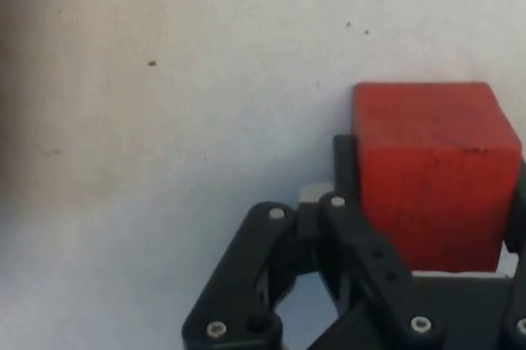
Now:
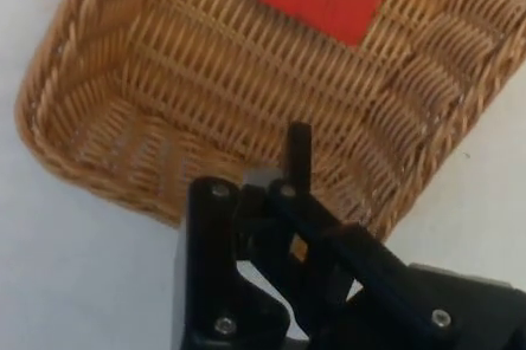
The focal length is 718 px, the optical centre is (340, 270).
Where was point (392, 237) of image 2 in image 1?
[98, 230]
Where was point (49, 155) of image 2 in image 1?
out of view
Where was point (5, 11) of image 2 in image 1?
out of view
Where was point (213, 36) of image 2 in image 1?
out of view
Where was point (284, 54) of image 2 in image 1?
out of view
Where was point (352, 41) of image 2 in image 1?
out of view
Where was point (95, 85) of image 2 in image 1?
out of view
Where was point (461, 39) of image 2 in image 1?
out of view
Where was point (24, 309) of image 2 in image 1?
out of view
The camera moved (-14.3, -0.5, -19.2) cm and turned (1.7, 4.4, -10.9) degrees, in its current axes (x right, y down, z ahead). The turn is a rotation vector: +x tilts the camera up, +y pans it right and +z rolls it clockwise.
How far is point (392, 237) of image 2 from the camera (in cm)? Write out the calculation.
In image 1: (98, 230)
Lens distortion: small
Without the rotation = (98, 230) rotated by (-1.7, -4.4, 10.9) degrees = (46, 199)
Disparity in x = 46 - 392 = -346 px
Pixels from centre = 46 - 340 = -294 px
Depth = (focal length * move right - pixels from centre * move ahead) / disparity = (718 * (-14.3) - (-294) * (-19.2)) / (-346) = (-10267.4 - 5644.8) / (-346) = -15912.2 / (-346) = 46.0 cm
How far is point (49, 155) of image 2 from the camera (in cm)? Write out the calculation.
In image 1: out of view, so can't triangulate
Estimated depth: about 33.7 cm
